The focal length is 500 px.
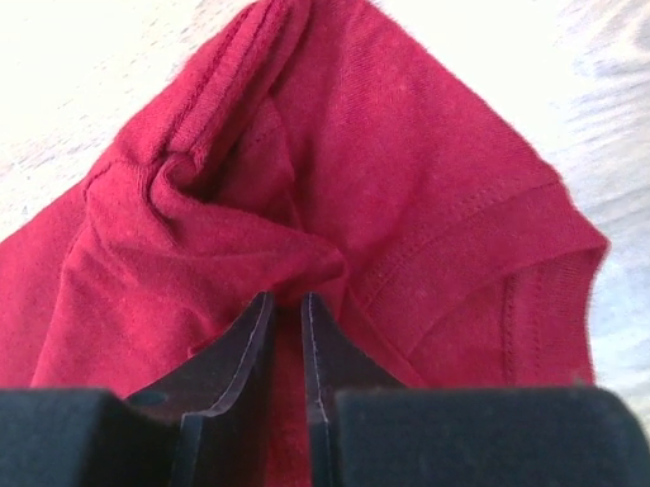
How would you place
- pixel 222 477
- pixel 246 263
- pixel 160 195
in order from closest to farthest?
pixel 222 477, pixel 160 195, pixel 246 263

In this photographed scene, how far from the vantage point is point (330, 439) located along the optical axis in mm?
43

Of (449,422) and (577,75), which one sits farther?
(577,75)

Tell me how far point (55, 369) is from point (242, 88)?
10.6 cm

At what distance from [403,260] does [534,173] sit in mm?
43

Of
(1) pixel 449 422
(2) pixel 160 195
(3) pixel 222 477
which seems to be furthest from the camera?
(2) pixel 160 195

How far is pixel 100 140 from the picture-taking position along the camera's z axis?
163 mm

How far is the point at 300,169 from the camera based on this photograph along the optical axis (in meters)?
0.15

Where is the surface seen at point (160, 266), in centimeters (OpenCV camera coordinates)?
(-4.6, 0.7, 13.8)

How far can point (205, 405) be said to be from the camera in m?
0.07

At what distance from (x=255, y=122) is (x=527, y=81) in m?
0.08

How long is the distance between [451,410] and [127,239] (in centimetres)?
11.3

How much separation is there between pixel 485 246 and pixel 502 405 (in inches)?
4.49

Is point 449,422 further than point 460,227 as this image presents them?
No

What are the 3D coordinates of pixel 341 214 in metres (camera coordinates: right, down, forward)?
(0.005, -0.009, 0.150)

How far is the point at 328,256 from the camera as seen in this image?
14.6 centimetres

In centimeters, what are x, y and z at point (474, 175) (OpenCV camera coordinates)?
(4.1, -1.9, 13.9)

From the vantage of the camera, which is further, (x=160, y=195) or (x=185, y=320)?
(x=185, y=320)

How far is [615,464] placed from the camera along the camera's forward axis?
0.03m

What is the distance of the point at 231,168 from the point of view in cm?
14.6

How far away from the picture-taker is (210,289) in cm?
14.2

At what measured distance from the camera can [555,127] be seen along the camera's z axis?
0.456 ft

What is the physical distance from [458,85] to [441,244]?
4.4 centimetres
